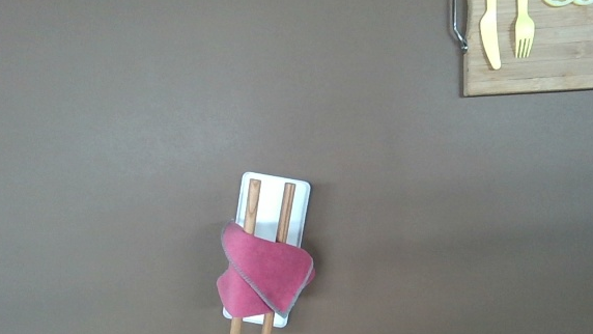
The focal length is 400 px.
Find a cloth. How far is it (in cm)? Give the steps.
Pixel: (266, 274)
Edges: (243, 317), (273, 241)
Apparent span = √((273 − 243)² + (317 − 241)²) = 82 px
Physical span ≈ 10.5 cm
Distance = focal length × physical span ÷ apparent span = 400 × 10.5 ÷ 82 = 51.2 cm
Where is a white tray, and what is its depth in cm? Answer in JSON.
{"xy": [272, 191], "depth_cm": 61.9}
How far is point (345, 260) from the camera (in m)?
0.641
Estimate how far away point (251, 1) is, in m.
0.581
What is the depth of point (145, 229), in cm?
64.1
